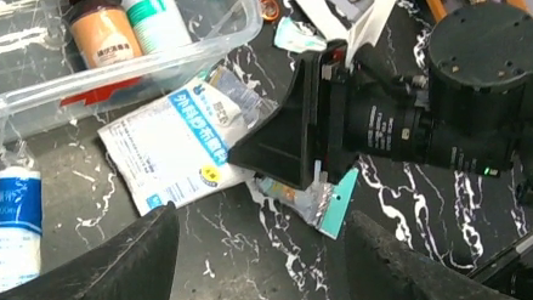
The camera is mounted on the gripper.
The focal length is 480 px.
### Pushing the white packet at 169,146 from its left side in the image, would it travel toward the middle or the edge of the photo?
the middle

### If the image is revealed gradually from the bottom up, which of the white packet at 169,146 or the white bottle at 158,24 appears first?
the white packet

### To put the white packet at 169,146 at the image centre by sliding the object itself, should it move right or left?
right

